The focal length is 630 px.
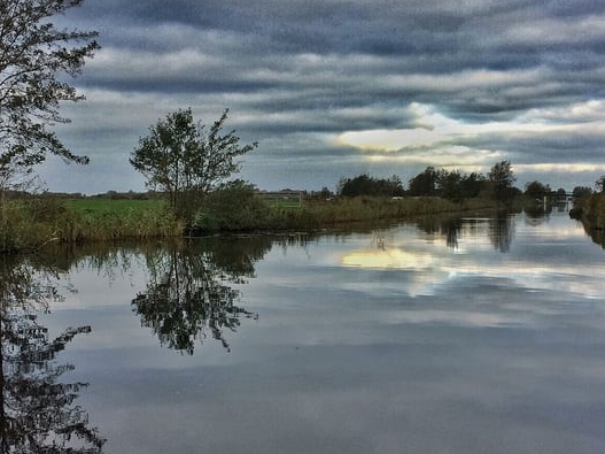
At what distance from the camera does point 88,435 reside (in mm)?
5196

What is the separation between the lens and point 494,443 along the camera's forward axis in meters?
4.82

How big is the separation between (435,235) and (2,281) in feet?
76.5

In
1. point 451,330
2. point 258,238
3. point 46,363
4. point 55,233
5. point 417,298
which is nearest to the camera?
point 46,363

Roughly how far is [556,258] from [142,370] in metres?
16.3

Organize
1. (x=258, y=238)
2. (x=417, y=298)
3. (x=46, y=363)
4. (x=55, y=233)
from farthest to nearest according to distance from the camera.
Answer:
(x=258, y=238) → (x=55, y=233) → (x=417, y=298) → (x=46, y=363)

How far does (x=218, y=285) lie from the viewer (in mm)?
14023

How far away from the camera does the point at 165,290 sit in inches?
527

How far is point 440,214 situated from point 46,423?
69.1 m

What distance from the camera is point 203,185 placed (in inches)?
1222

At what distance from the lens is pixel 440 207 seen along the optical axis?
77.2 m

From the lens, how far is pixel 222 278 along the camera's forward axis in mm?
15232

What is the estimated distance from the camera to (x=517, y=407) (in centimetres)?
563

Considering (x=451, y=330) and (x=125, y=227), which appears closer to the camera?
(x=451, y=330)

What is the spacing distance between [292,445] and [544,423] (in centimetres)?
217

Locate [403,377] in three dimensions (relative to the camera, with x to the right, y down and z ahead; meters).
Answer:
(1.07, 1.60, 6.63)

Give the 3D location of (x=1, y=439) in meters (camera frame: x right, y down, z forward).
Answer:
(-2.41, 1.70, 5.12)

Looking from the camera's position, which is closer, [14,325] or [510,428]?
[510,428]

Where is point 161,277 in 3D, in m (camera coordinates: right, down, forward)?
(-3.44, 1.24, 15.56)

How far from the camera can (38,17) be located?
75.2 feet

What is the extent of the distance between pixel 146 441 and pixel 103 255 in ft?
55.8

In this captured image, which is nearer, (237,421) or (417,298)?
(237,421)

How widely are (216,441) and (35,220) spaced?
2207 cm
